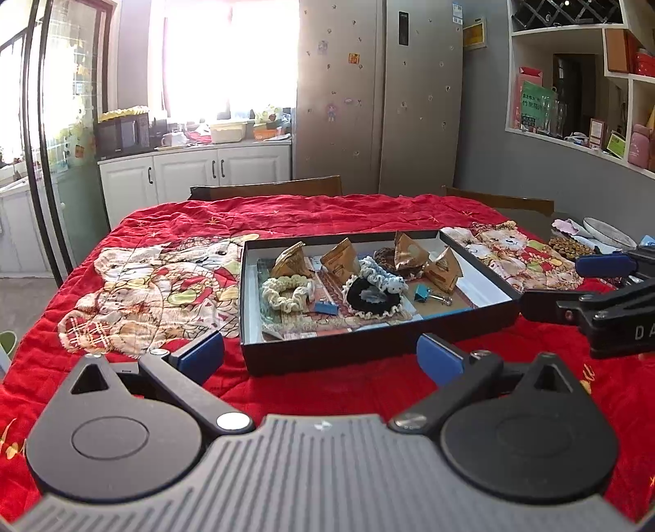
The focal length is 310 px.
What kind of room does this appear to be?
A home kitchen or dining area
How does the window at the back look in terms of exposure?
It is overexposed, with the daylight washing it out to almost pure white.
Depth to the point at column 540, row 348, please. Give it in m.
0.281 m
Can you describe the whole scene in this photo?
A shallow black-rimmed box holding scrunchies, brown folded pieces and small blue items sits on a table covered with red patterned fabric. Black and grey gripper parts with blue pads fill the foreground, and another gripper reaches in from the right. Behind the table are a large metallic fridge, white cabinets under a bright window, and white wall shelves.
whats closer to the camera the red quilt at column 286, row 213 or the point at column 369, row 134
the red quilt at column 286, row 213
